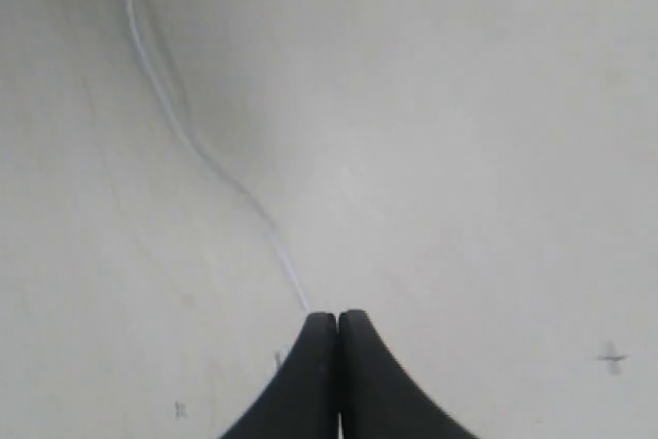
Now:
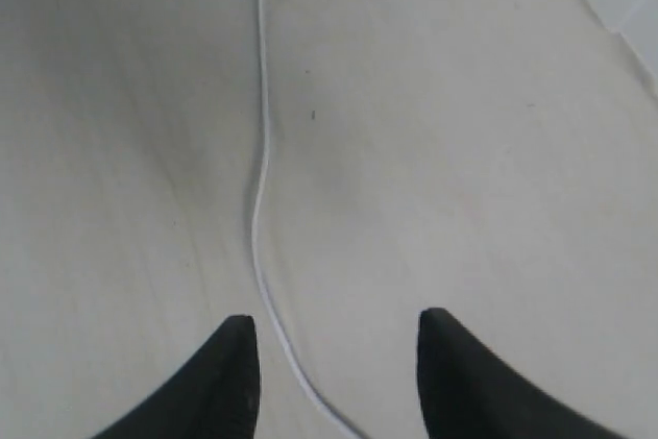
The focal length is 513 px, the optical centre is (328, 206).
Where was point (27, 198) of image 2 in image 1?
out of view
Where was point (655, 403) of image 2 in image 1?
[481, 159]
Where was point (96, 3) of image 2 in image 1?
out of view
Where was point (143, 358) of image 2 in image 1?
[28, 131]
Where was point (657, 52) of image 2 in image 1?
out of view
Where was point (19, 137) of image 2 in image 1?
out of view
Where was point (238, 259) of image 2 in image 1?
[118, 43]
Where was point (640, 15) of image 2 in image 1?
out of view
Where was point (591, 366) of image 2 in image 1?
[432, 132]
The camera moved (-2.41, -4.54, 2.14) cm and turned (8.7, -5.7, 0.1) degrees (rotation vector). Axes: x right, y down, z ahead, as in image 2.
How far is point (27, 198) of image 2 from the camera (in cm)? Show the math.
In image 1: out of view, so can't triangulate
Depth by eye ≈ 18.3 cm
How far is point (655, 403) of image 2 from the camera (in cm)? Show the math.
In image 1: (481, 159)
Lens distortion: small
Without the rotation = (481, 159) rotated by (-8.7, 5.7, -0.1) degrees = (538, 237)
Disparity in y = 237 − 403 = -166 px
Pixels from centre = 237 − 206 = 31 px
Depth = (focal length × move down − pixels from centre × move ahead) ÷ disparity = (513 × (-4.54) − 31 × 2.14) ÷ (-166) = (-2329.02 − 66.34) ÷ (-166) = -2395.36 ÷ (-166) = 14.4 cm
